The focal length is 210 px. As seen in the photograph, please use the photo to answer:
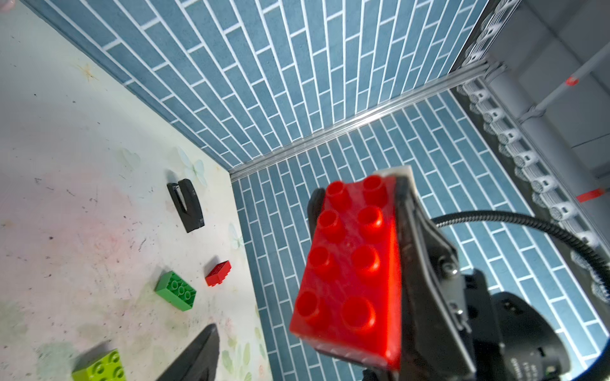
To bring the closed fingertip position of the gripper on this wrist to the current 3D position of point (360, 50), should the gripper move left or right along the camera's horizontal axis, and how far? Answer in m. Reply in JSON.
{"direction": "right", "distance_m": 0.161}

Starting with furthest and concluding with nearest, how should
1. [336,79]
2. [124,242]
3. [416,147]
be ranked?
[416,147], [336,79], [124,242]

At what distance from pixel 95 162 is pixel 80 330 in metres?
0.210

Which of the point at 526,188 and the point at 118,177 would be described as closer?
the point at 118,177

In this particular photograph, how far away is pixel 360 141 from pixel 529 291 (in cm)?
62.4

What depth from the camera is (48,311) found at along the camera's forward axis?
0.702ft

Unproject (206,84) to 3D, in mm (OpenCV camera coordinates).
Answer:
(-216, -262, 501)

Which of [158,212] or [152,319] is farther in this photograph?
[158,212]

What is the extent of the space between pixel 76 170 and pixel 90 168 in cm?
1.8

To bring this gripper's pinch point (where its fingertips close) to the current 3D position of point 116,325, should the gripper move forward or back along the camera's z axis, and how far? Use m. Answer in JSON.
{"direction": "forward", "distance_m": 0.174}

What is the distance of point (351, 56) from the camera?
56.1cm

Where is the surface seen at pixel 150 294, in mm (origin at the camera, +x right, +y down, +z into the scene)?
(-225, 128, 326)

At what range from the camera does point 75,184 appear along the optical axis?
27.8 cm

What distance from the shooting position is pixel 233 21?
1.336 feet

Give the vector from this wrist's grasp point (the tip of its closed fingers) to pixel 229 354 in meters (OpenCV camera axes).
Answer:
(-0.145, 0.247, 0.357)

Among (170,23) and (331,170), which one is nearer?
(170,23)

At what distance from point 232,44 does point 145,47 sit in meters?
0.159

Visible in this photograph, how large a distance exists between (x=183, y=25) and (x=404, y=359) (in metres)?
0.537

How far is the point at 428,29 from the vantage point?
0.567 m

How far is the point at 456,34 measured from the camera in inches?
24.16

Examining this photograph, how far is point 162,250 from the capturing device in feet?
1.231

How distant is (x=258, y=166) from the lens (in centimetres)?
80.7

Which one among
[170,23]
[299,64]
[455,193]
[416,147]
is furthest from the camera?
[416,147]

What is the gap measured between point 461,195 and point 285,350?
707 millimetres

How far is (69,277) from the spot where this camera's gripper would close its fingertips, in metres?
0.297

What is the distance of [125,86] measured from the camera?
44.7cm

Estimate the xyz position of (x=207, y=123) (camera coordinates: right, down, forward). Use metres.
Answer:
(-0.253, -0.211, 0.599)
